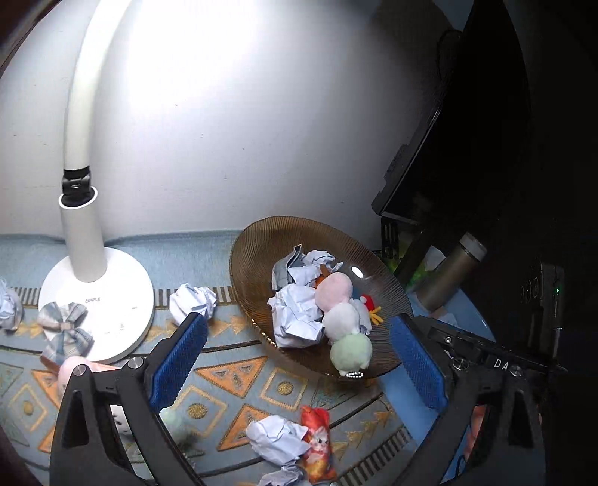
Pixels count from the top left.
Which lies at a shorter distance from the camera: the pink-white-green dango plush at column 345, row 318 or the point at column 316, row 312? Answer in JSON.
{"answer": "pink-white-green dango plush at column 345, row 318"}

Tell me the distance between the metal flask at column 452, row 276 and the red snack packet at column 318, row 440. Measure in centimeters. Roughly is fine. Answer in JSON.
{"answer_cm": 43}

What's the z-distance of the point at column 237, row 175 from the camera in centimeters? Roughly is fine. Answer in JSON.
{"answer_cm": 29}

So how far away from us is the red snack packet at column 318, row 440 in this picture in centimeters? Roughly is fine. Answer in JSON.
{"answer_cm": 15}

